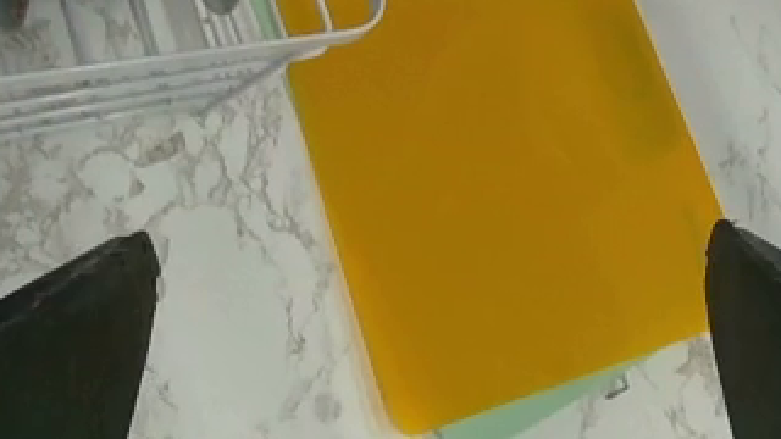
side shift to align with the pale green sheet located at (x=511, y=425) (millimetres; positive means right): +37
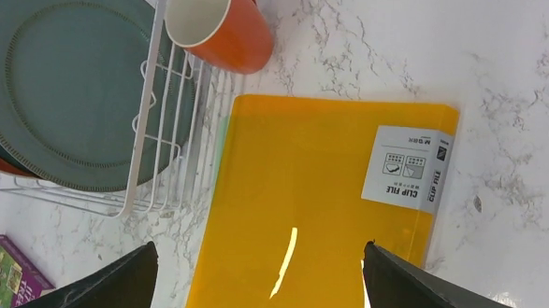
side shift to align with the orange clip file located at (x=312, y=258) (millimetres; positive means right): +51
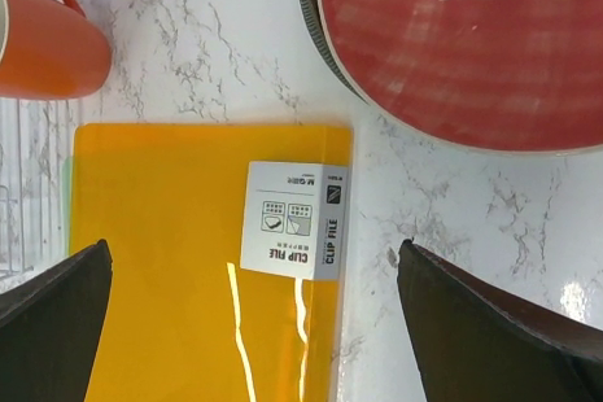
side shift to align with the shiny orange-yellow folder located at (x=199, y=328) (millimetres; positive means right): -40
